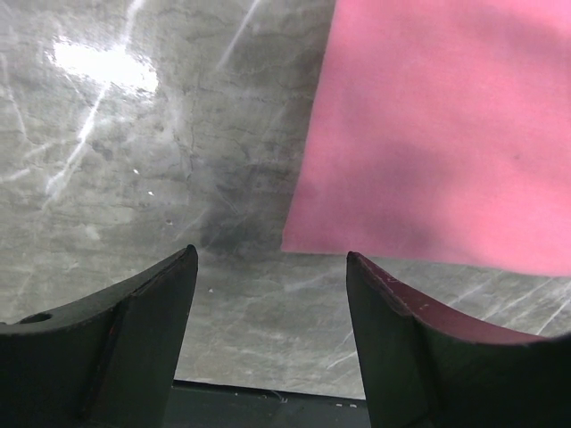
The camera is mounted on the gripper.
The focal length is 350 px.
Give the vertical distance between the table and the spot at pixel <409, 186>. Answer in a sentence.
Relative to the table, the height of the spot at pixel <409, 186> is 0.0 in.
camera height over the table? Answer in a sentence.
The camera is 5.1 in above the table.
